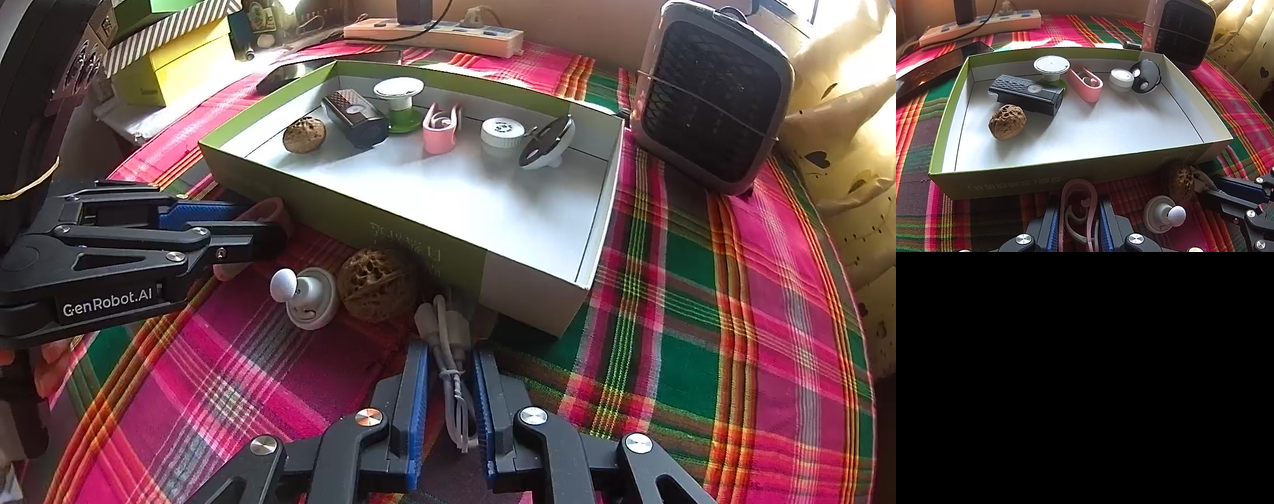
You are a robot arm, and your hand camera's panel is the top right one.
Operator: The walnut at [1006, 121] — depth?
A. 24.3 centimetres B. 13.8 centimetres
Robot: B
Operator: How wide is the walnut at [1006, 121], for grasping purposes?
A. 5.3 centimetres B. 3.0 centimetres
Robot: B
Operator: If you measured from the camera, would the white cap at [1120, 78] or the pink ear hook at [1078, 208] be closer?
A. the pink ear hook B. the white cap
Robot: A
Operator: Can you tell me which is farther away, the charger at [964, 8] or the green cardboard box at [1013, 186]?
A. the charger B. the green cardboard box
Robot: A
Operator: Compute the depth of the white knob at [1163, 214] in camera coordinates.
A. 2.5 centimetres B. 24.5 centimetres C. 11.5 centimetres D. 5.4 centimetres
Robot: C
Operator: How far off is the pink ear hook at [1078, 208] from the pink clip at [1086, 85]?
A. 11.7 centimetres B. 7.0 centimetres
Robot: A
